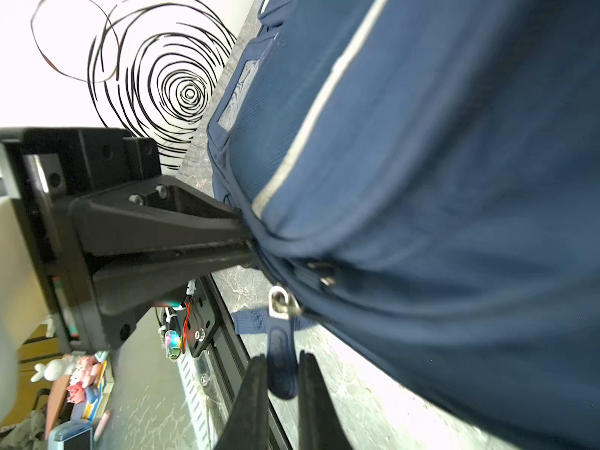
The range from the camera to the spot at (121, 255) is 4.4 inches.
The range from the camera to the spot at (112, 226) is 3.8 inches.
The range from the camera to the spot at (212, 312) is 12.6 inches.
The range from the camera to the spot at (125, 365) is 19.2 inches.
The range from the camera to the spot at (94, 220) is 3.7 inches.
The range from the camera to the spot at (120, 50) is 17.1 inches.
